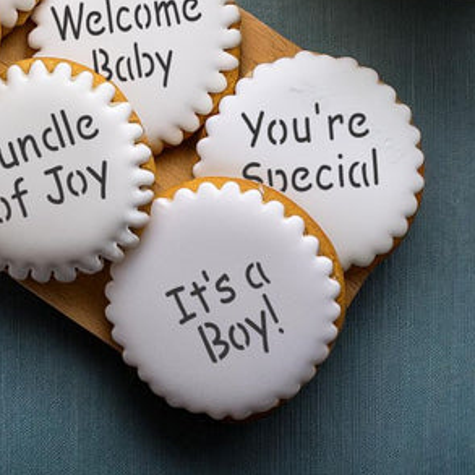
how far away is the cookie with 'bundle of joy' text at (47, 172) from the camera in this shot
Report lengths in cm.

41.7 centimeters

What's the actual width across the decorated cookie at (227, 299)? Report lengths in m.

0.067 meters

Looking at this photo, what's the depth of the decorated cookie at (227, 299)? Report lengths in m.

0.416 meters

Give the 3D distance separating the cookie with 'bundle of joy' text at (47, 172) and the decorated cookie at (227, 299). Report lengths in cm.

6.3 centimeters

